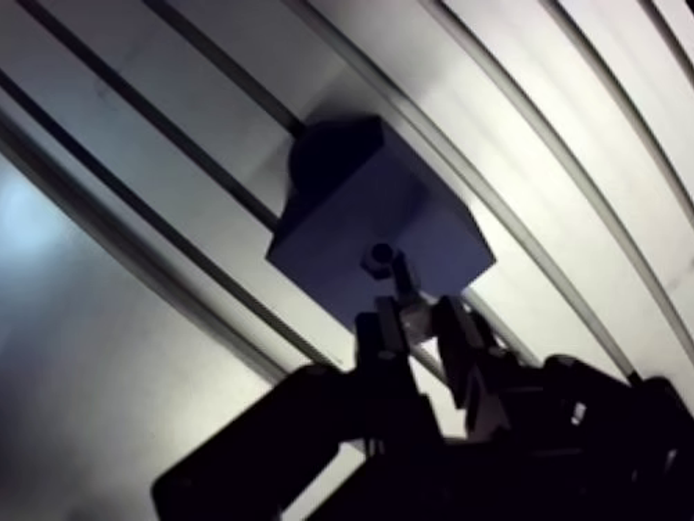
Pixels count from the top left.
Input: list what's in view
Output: A dark gripper, a bluish-purple boxy object with a small knob or peg, and a pale surface with parallel bars or ridges.
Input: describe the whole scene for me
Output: A dark gripper reaches in from the bottom of the frame toward a bluish-purple, box-like object with a small round knob or peg on its face. Behind it is a pale, shiny surface crossed by diagonal parallel bars or ridges. The lighting is uneven, with the gripper mostly in silhouette.
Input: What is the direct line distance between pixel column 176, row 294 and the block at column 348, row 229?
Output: 0.145m
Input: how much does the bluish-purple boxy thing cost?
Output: Can't tell from a photo.
